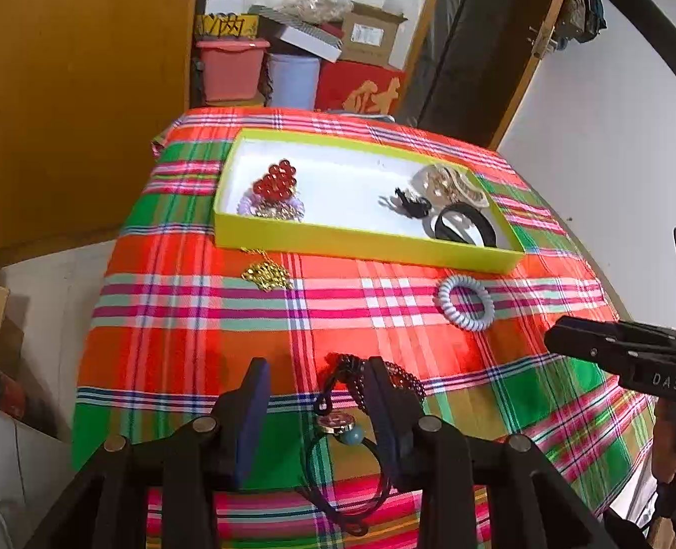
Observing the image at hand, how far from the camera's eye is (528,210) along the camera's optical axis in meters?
0.404

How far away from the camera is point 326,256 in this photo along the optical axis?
0.774 feet

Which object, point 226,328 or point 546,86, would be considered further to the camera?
point 546,86

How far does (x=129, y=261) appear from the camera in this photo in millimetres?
188

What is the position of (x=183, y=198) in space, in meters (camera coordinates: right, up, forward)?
(-0.137, 0.069, 0.244)

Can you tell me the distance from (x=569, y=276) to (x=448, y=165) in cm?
21.5

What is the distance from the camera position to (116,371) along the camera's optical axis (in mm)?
139

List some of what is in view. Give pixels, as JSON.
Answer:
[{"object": "necklace", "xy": [348, 416]}, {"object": "gold chain", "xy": [267, 276]}]

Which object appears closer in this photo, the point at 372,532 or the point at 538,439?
the point at 372,532

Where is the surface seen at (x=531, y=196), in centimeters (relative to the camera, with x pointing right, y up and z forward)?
(33.9, 13.7, 45.1)

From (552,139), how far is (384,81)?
3.963 ft

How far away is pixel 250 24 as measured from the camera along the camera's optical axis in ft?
2.186

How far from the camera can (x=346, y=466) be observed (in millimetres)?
142

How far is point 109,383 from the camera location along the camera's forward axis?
0.436 ft

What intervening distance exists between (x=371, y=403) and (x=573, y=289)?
0.355m

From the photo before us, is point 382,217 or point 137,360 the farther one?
point 382,217

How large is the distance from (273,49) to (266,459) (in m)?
1.079

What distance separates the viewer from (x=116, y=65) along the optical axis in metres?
0.411
